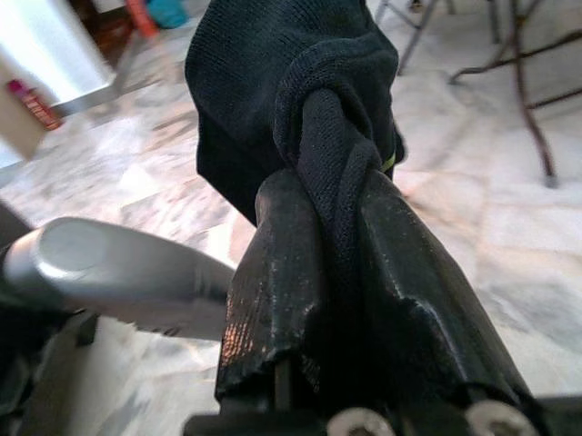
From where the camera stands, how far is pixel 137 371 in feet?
3.037

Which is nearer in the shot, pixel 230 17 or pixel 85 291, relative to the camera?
pixel 230 17

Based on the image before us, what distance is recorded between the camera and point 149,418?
84.2 cm

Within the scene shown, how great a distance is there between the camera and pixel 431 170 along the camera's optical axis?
1.042 meters

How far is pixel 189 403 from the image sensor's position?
0.836 meters

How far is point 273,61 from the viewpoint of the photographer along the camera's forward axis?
0.095m

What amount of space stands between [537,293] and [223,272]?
68.4 cm

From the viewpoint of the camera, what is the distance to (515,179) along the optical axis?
0.936 m

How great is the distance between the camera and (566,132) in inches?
38.54

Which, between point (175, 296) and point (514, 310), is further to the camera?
point (514, 310)

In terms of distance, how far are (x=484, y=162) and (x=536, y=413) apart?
107.0cm

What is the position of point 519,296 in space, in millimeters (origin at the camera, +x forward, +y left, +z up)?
(764, -471, -174)

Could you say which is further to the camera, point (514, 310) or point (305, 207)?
point (514, 310)

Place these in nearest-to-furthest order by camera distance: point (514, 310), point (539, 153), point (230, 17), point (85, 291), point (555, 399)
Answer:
point (555, 399) → point (230, 17) → point (85, 291) → point (514, 310) → point (539, 153)

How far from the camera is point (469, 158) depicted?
1.024 m

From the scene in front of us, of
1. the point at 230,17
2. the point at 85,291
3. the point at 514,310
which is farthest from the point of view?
the point at 514,310

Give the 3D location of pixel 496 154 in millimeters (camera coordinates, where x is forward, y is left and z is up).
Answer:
(1003, -554, 162)

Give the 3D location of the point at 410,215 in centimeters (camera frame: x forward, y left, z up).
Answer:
(6.5, -2.1, 0.0)

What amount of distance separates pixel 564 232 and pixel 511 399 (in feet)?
3.098

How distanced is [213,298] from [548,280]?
0.728 m

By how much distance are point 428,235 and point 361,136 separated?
3.2 centimetres

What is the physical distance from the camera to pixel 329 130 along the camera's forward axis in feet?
0.257
